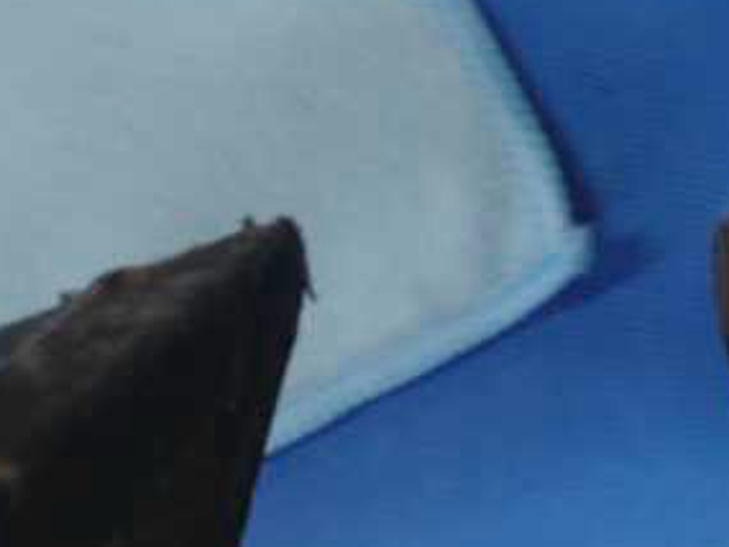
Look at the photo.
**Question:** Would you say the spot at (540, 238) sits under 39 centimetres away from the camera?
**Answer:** yes

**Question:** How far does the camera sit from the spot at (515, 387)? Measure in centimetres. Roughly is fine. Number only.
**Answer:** 24

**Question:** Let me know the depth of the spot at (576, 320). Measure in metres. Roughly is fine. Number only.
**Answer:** 0.24

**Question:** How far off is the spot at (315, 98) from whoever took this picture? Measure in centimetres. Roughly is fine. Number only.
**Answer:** 24

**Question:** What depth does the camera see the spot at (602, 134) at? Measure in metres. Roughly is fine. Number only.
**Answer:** 0.24

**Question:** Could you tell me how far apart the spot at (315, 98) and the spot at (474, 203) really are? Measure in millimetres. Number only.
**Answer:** 28

